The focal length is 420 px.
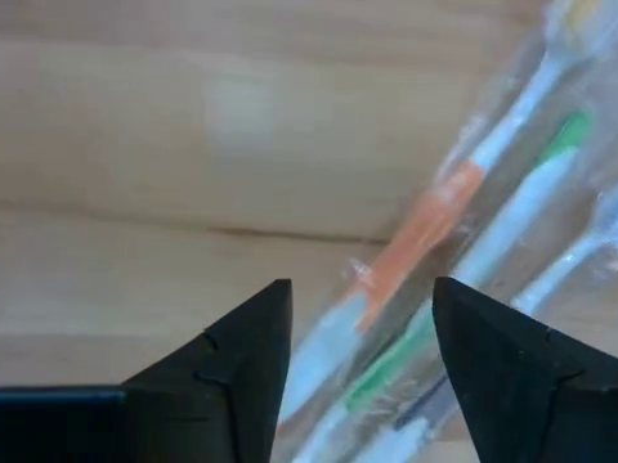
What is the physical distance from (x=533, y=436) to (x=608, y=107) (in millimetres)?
108

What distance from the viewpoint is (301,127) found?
120 millimetres

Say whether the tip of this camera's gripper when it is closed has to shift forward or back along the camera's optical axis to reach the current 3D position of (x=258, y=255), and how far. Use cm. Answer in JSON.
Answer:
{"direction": "forward", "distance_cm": 2.5}

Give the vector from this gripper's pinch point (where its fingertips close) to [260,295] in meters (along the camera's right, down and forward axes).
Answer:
(-0.027, -0.004, -0.013)

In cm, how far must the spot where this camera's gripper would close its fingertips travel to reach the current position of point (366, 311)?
3.4

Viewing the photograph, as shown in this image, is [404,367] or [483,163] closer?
[483,163]

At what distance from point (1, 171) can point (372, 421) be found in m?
0.146

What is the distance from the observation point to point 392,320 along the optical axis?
143mm

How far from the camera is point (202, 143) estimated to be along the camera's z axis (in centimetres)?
12.1

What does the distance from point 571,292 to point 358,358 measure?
0.259 ft

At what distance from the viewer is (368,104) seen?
118 mm

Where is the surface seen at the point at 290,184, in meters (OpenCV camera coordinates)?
(-0.005, -0.014, 0.126)

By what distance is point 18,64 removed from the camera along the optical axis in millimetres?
114

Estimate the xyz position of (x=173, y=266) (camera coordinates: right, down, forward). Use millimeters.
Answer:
(-43, 11, 135)

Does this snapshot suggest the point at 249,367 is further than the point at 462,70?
No

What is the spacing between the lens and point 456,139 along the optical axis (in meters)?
0.123

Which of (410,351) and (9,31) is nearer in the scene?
(9,31)

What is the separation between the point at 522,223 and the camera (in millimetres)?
135

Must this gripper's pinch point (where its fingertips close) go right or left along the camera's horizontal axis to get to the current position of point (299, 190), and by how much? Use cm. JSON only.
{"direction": "left", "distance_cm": 1.9}

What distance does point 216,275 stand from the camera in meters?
0.137

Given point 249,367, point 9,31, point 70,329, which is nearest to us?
point 249,367

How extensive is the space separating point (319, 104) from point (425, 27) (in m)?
0.035

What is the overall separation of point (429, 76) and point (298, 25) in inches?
1.52

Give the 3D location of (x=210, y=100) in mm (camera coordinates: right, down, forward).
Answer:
(-27, -36, 117)

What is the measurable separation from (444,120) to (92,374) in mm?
145

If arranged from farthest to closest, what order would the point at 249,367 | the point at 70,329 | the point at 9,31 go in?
the point at 70,329, the point at 9,31, the point at 249,367

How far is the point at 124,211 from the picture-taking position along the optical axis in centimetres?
12.9
